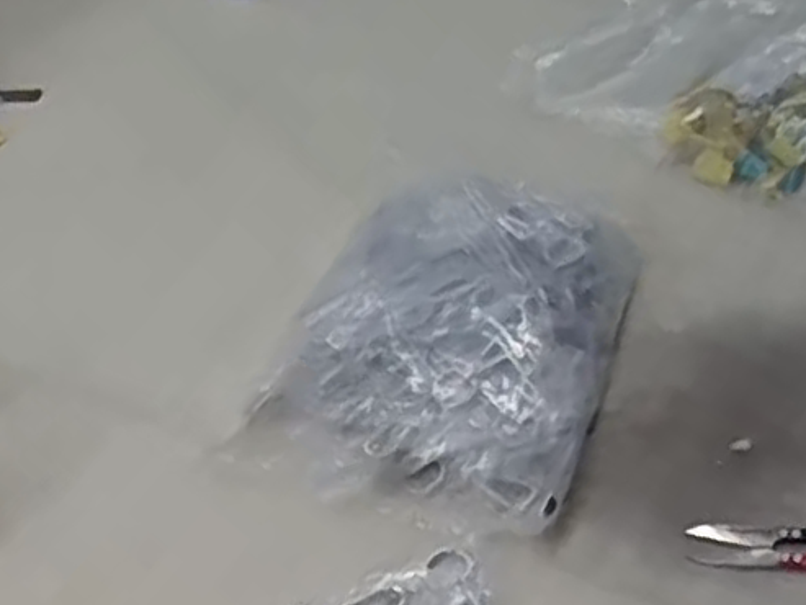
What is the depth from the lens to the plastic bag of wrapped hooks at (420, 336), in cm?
56.9
